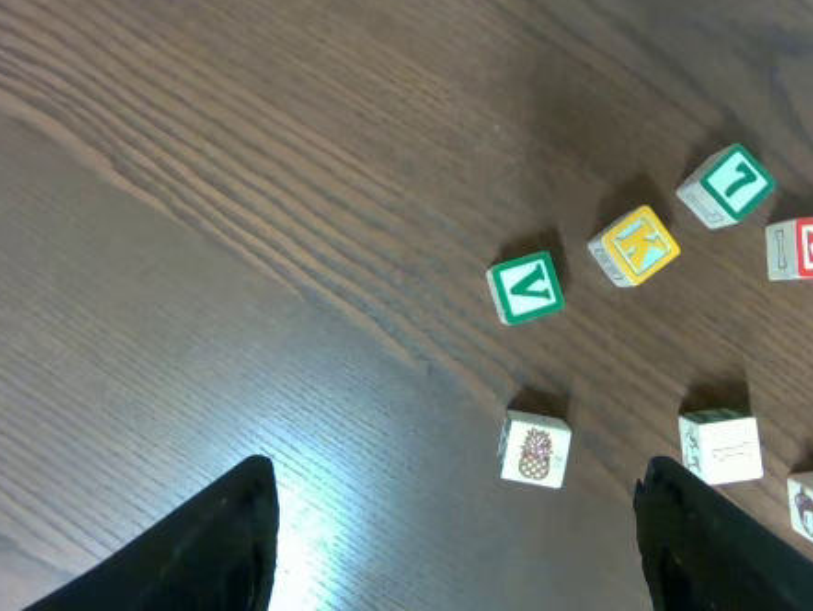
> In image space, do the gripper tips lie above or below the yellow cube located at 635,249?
In the photo, the gripper tips are below the yellow cube located at 635,249.
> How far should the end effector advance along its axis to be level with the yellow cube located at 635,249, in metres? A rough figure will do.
0.20 metres more.
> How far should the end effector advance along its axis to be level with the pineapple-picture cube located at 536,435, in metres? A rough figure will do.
0.16 metres more.
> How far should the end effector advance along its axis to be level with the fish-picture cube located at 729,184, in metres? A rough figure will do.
0.22 metres more.
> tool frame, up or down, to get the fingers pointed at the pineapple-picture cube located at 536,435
The gripper should go down.
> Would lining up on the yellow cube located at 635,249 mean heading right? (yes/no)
Yes.
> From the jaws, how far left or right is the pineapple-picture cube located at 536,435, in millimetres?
Maybe 41 millimetres right.
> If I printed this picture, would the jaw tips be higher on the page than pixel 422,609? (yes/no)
Yes.
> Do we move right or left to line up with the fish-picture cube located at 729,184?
Right for the fish-picture cube located at 729,184.
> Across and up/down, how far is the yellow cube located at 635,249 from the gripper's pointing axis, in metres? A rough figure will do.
Move 0.09 metres right and 0.04 metres down.
